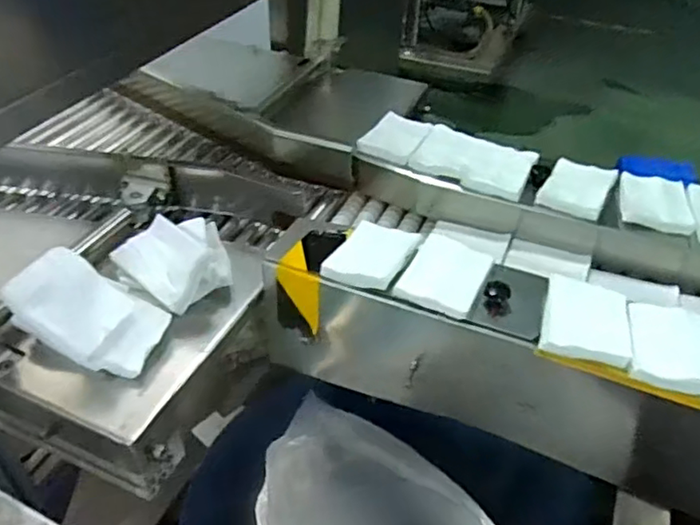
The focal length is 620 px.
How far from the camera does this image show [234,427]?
3.878ft

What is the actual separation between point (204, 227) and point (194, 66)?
523mm

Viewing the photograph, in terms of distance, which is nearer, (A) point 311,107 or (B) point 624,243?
(B) point 624,243

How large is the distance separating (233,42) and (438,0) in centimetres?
177.2

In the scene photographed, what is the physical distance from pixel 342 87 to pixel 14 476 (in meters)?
0.757

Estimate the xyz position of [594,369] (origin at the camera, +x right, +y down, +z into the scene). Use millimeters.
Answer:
(203, 89, 514)

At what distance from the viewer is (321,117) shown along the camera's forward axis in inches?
42.34

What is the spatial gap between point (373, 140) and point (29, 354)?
446 mm

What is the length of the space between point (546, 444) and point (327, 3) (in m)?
0.765

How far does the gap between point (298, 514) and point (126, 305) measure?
1.160 feet

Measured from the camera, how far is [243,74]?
3.399 feet

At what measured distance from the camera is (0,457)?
78.6cm

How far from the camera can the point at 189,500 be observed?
112.1 centimetres

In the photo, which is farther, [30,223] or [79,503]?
[79,503]

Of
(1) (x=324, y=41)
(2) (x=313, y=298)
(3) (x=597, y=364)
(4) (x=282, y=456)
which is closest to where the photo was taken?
(3) (x=597, y=364)

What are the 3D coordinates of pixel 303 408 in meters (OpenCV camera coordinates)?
(-0.064, 0.201, 0.848)

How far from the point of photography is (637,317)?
0.540m

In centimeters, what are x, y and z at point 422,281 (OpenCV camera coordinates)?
(6.7, 1.7, 57.2)

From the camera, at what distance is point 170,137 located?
89.4 cm

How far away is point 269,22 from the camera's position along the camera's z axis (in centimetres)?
107.4

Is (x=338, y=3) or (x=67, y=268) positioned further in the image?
(x=338, y=3)

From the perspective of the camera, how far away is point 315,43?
1.045 meters

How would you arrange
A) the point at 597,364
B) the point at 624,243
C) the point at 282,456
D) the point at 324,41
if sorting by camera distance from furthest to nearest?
1. the point at 324,41
2. the point at 282,456
3. the point at 624,243
4. the point at 597,364
